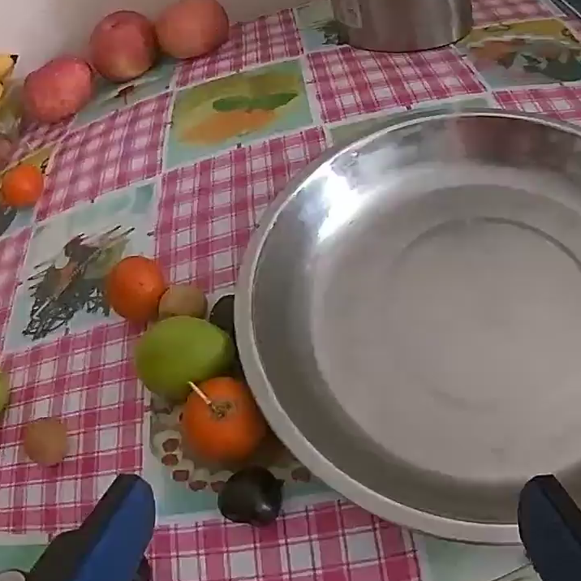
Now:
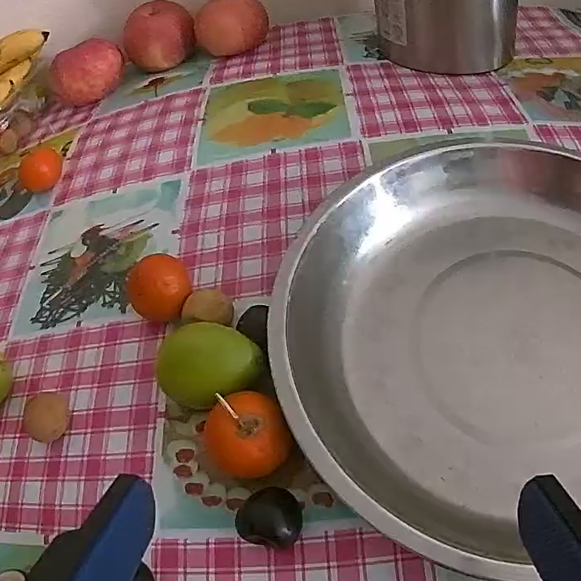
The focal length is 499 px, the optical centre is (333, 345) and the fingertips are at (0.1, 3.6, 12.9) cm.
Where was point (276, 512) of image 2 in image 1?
[255, 490]
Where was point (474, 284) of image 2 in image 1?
[441, 254]
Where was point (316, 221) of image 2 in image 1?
[276, 209]
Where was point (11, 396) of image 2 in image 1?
[9, 406]
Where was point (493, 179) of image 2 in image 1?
[450, 150]
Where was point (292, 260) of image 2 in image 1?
[255, 248]
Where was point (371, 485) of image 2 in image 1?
[343, 459]
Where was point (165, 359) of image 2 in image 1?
[142, 355]
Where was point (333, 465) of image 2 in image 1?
[303, 442]
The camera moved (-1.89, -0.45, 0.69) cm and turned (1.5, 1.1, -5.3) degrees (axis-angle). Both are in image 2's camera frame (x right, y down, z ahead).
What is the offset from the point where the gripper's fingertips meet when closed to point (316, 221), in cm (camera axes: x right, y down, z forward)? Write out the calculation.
Match in image 1: (276, 209)
Lens distortion: small
Without the rotation = (276, 209) rotated by (-1.5, -1.1, 5.3) degrees = (279, 218)
Shift in x = 279 − 316 = -37 px
Pixels from centre = 279 − 333 = -54 px
Depth = (focal length × move right − pixels from centre × move ahead) / shift = (499 × (-1.89) − (-54) × 0.69) / (-37) = (-943.11 − (-37.26)) / (-37) = -905.85 / (-37) = 24.5 cm
Right of the camera ≈ -0.9 cm
Down from the camera ≈ -6.3 cm
Offset = (right, down, depth) − fingertips = (-0.9, -6.3, 24.5) − (0.1, 3.6, 12.9) = (-1.0, -9.9, 11.6) cm
Between the fingers? no
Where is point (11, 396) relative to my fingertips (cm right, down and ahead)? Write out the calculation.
Match in image 1: (9, 406)
Lens distortion: too large to triangulate
Depth ≈ 24.9 cm
Right of the camera ≈ -19.0 cm
Down from the camera ≈ 3.0 cm
Offset = (right, down, depth) − fingertips = (-19.0, 3.0, 24.9) − (0.1, 3.6, 12.9) = (-19.1, -0.6, 12.0) cm
Between the fingers? no
